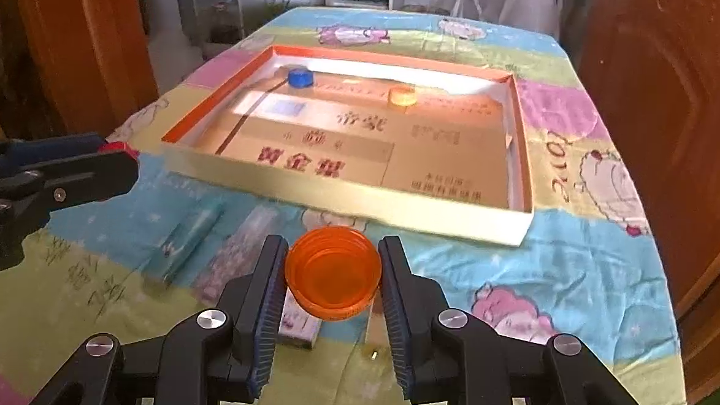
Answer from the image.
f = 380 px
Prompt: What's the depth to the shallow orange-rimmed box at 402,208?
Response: roughly 25.0 centimeters

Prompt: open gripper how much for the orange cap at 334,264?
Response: roughly 2.9 centimeters

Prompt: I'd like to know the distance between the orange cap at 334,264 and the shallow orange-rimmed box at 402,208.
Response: roughly 14.6 centimeters

